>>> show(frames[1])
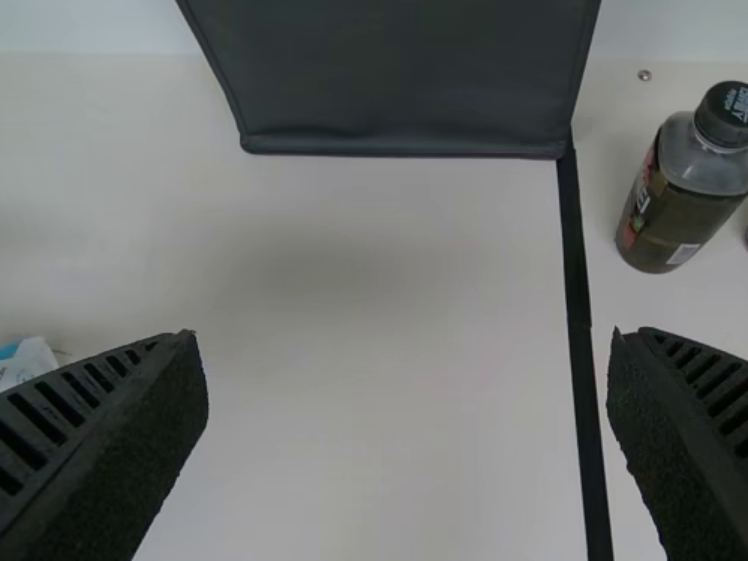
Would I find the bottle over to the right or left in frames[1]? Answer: right
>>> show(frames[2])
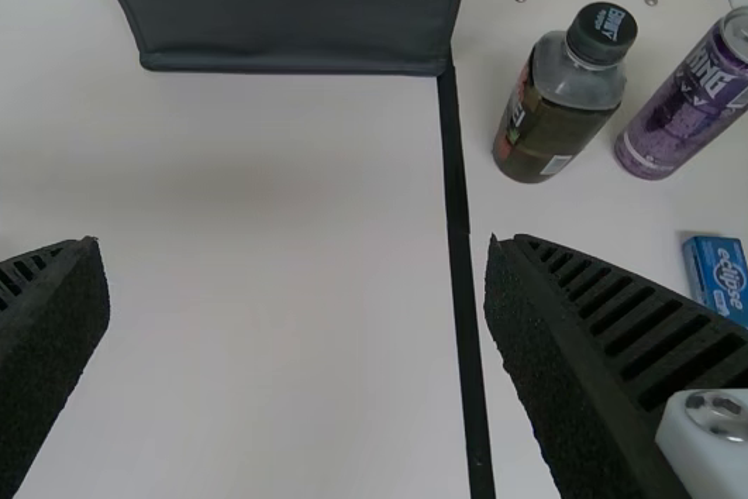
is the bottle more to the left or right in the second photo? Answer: right
